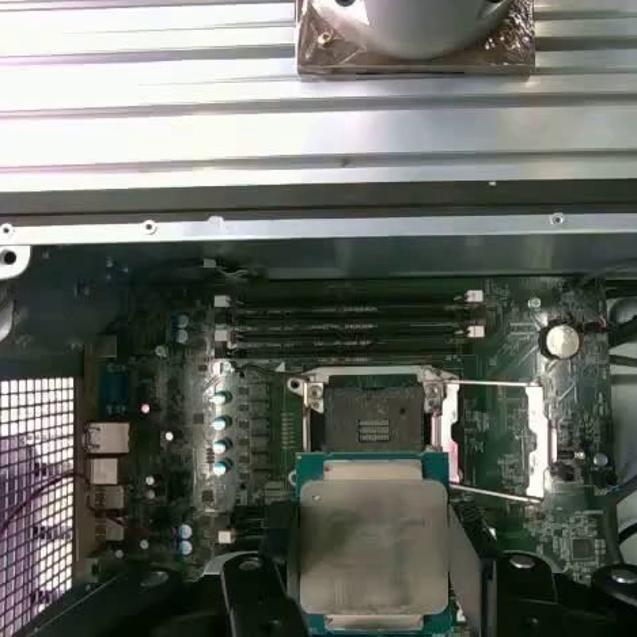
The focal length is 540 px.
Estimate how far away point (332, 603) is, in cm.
15.6
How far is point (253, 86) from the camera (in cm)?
36.7
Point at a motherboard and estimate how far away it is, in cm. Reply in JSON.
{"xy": [226, 375], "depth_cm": 32.7}
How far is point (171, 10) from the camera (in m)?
0.373
